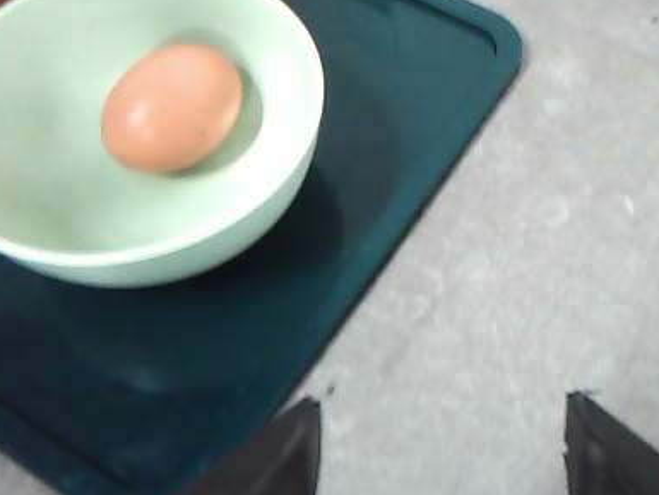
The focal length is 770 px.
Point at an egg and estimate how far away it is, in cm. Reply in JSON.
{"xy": [172, 112], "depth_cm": 29.3}
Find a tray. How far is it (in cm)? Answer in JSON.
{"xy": [117, 391], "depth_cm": 27.5}
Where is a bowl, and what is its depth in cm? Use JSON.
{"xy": [14, 163], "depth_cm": 29.3}
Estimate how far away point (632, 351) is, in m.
0.294
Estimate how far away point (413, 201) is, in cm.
31.6
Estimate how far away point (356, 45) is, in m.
0.362
